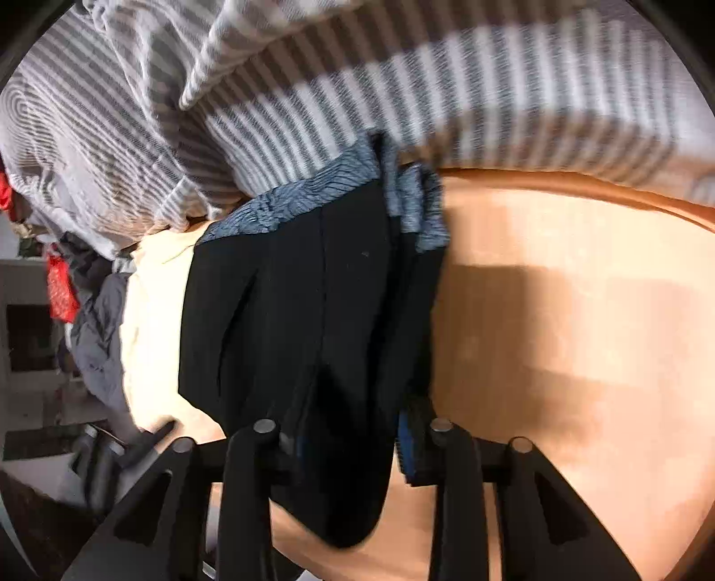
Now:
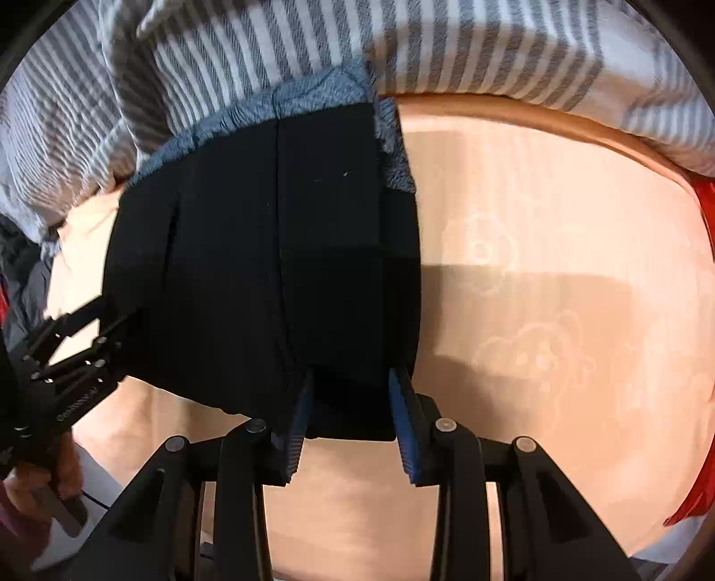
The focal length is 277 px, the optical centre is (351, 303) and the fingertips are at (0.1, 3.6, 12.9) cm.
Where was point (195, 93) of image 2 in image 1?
[258, 163]
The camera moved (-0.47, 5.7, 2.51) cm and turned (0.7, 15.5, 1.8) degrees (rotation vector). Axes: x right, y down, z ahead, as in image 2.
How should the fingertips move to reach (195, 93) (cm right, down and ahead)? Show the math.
Same point in image 1: (258, 163)
Lens distortion: too large to triangulate
Depth by eye ≈ 14.2 cm
Right of the camera ≈ -12.2 cm
Down from the camera ≈ -16.5 cm
Offset = (right, down, depth) - fingertips = (-12.2, -16.5, 14.2) - (0.1, 3.6, 12.9) = (-12.3, -20.1, 1.3) cm
Between the fingers? no
